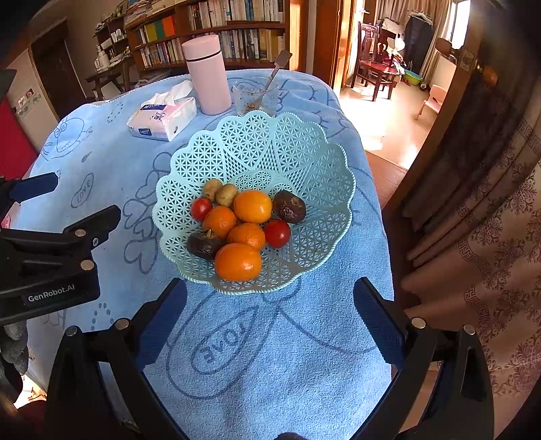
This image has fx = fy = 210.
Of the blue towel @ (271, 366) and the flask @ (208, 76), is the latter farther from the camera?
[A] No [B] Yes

B

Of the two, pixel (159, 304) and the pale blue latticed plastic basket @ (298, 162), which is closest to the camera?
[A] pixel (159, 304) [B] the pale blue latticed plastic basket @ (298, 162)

A

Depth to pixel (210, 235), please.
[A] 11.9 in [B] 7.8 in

B

